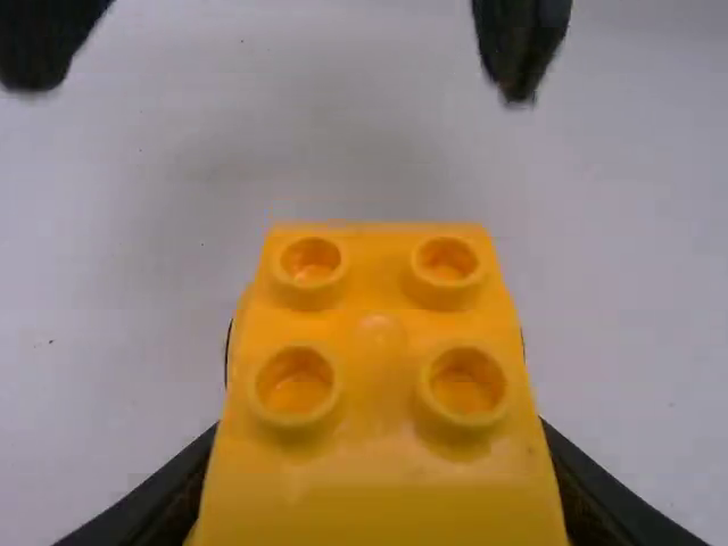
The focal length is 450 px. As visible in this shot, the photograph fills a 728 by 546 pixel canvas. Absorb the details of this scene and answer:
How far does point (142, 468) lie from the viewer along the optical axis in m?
0.100

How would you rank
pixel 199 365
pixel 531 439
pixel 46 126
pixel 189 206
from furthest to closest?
pixel 46 126
pixel 189 206
pixel 199 365
pixel 531 439

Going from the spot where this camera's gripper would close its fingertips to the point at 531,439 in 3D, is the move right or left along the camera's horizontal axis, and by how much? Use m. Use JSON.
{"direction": "right", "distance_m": 0.021}

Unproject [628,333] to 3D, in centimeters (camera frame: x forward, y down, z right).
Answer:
(12.4, 1.6, 7.2)

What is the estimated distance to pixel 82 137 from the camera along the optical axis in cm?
18.6

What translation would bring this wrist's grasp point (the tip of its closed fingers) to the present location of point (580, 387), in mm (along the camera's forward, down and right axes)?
(18, -6, 53)

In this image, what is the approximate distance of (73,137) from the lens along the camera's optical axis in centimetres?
18.6

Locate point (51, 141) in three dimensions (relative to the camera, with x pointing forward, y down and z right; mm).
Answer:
(183, -57, -134)

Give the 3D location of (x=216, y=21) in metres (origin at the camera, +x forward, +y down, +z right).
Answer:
(0.266, -0.155, -0.095)

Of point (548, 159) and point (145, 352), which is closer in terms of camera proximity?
point (145, 352)

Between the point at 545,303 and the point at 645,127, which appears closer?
the point at 545,303

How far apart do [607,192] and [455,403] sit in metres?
0.135

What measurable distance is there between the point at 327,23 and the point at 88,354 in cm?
23.1

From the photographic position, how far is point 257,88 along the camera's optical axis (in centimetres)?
21.3

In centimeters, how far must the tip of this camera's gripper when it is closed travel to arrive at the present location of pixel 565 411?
4.9

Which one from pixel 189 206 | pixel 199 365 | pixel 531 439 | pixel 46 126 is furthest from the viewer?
pixel 46 126

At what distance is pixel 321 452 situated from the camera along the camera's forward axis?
5.8cm

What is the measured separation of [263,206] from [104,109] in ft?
0.349

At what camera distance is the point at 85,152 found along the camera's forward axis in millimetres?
178

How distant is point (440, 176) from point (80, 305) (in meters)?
0.127

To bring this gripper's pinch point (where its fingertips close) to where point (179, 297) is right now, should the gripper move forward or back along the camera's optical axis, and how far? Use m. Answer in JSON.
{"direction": "forward", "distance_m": 0.037}

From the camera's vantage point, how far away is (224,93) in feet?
0.687

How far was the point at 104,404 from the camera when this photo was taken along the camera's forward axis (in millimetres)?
110

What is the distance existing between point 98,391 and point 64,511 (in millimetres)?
28

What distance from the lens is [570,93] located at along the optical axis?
0.212 m

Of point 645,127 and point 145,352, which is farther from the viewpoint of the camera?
point 645,127

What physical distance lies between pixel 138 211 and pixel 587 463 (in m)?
0.155
